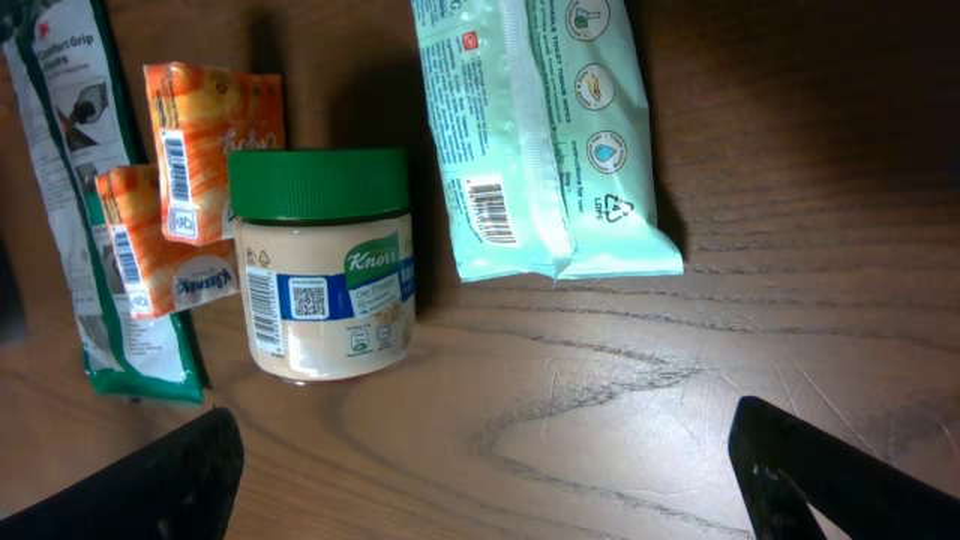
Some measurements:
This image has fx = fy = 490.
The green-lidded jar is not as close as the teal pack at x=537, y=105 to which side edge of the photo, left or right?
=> right
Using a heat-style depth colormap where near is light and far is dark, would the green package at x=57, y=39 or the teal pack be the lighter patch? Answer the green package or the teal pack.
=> the teal pack
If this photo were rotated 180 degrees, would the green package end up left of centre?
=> no
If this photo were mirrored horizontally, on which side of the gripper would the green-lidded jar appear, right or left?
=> right
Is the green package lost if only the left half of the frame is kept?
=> no
